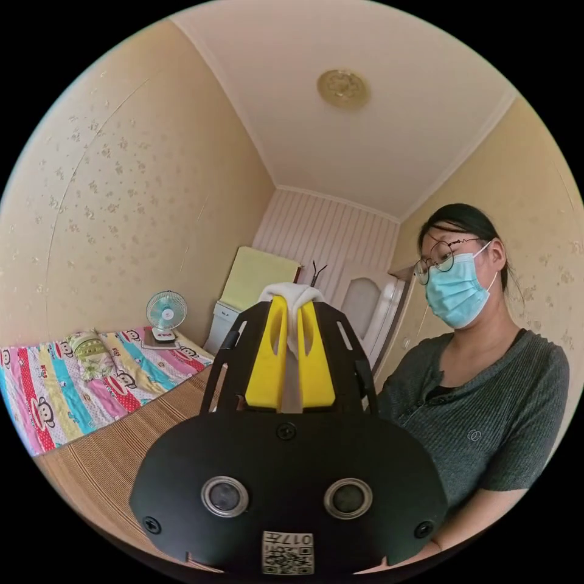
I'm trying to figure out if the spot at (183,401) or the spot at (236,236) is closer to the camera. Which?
The spot at (183,401)
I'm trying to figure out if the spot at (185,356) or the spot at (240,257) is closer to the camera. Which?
The spot at (185,356)
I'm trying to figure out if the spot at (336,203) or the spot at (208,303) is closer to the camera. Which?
The spot at (208,303)
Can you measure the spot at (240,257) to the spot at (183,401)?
1.87 meters
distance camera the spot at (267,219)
2.45 meters
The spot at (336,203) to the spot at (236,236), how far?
1.53 meters
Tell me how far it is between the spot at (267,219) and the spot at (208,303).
1.53 meters
